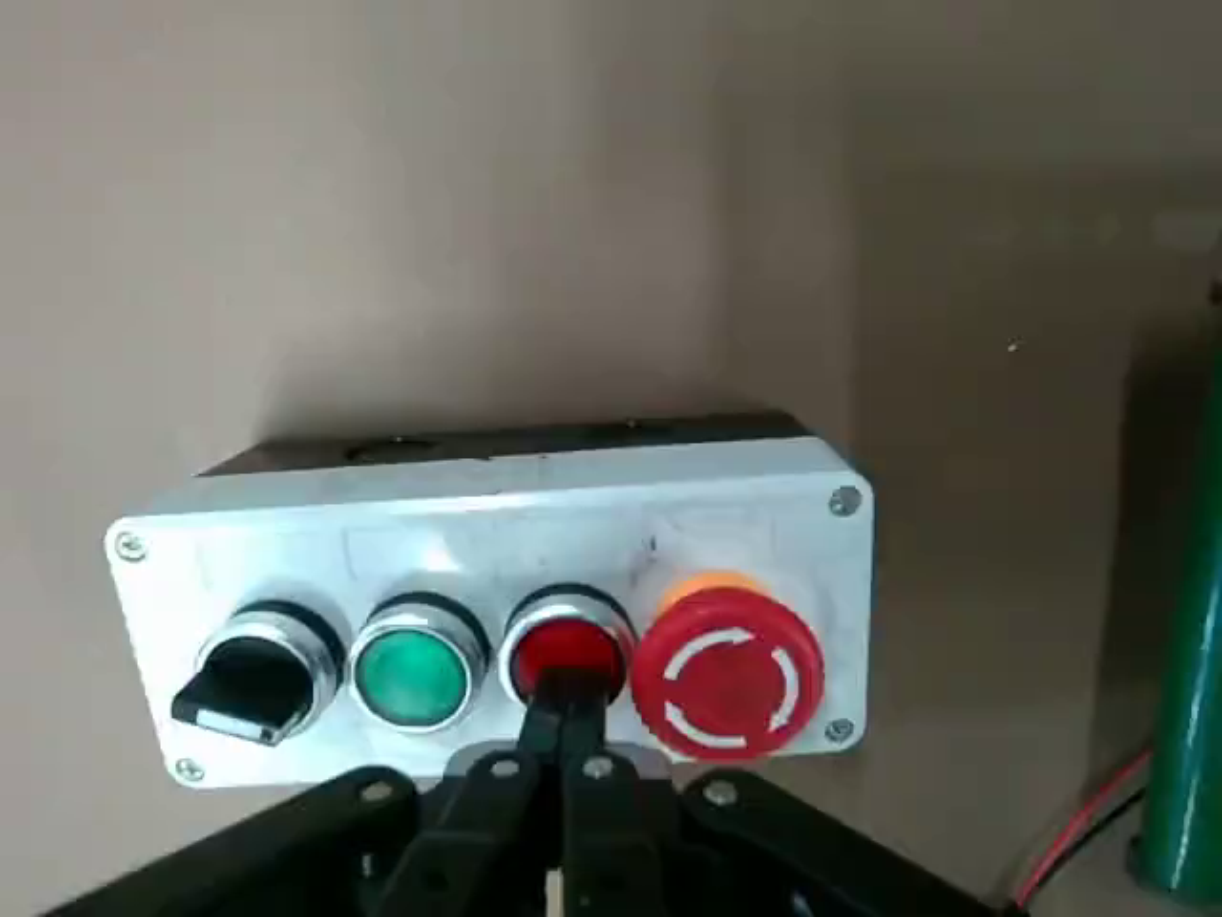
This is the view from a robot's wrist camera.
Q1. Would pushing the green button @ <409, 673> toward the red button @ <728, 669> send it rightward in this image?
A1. yes

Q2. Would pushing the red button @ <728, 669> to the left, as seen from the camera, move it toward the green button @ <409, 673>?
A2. yes

